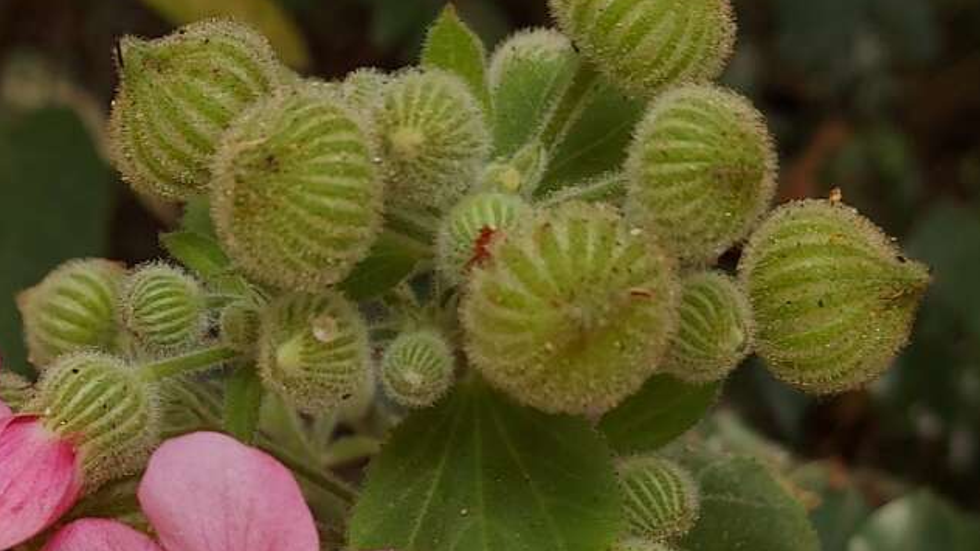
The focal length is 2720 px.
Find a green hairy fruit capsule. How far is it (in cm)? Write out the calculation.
Pixel: (571, 308)
Edges: (481, 374), (659, 244)
Size in pixels = sqrt((659 - 481)**2 + (374 - 244)**2) = 220 px
True size ~ 1.8 cm
Depth = focal length * true size / size in pixels = 2720 * 1.8 / 220 = 22.3 cm
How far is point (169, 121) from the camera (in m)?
0.24
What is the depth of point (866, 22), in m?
0.46
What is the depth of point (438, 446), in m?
0.24
